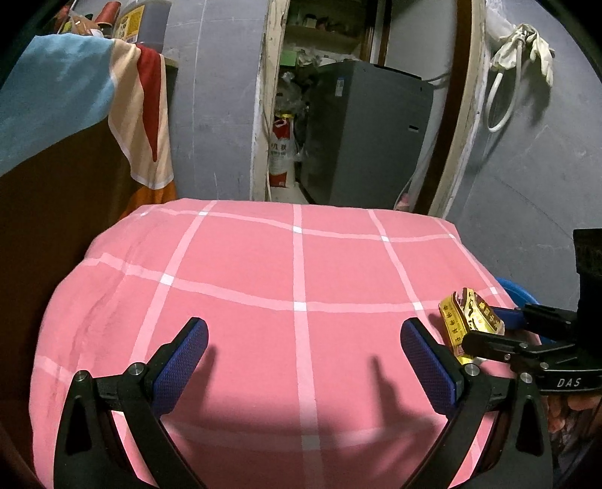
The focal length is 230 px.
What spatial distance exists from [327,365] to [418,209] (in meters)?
0.98

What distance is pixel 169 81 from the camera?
373 mm

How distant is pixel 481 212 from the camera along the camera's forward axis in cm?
71.1

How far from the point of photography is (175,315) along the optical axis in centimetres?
13.8

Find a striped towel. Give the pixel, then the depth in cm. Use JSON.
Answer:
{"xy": [143, 113], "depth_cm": 25.6}

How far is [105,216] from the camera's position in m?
0.23

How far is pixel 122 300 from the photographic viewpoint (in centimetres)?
12.7

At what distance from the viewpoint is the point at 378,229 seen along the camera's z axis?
282 millimetres

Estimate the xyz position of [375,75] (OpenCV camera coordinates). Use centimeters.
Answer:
(31.3, -76.6, 73.7)

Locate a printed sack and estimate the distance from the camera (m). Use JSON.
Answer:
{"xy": [280, 151], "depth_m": 1.404}

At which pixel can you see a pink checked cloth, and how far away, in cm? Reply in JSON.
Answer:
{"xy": [263, 271], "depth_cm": 19.6}

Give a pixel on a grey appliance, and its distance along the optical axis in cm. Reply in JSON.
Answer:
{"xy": [369, 128], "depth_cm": 90.4}

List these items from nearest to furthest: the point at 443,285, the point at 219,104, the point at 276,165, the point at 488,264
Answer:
the point at 443,285
the point at 219,104
the point at 488,264
the point at 276,165

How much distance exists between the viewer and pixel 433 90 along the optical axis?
32.48 inches

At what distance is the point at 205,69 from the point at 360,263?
0.56 meters

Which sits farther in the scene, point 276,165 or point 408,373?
point 276,165

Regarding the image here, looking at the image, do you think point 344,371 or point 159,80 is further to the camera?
point 159,80

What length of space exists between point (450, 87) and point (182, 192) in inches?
41.04

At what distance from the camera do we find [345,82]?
783 millimetres

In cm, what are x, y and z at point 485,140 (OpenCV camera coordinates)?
(71.4, -44.3, 60.7)

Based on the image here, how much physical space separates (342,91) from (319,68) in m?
0.40
